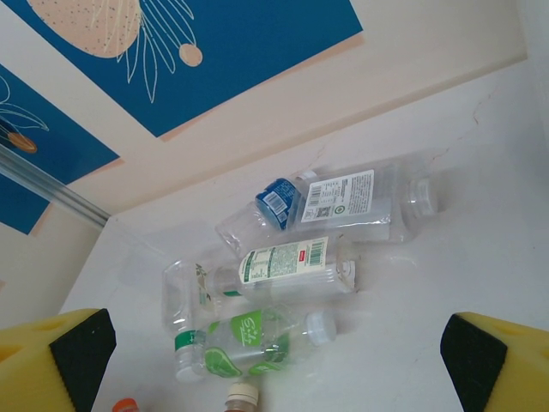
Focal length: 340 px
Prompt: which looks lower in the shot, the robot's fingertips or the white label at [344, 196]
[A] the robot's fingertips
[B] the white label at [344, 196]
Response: [A]

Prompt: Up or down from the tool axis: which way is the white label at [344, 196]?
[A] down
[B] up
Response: [A]

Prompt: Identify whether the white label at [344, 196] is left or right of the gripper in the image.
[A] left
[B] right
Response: [B]

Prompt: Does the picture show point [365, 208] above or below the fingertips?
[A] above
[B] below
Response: [A]

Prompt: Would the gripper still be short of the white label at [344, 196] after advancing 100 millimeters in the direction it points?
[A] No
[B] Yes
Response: [B]

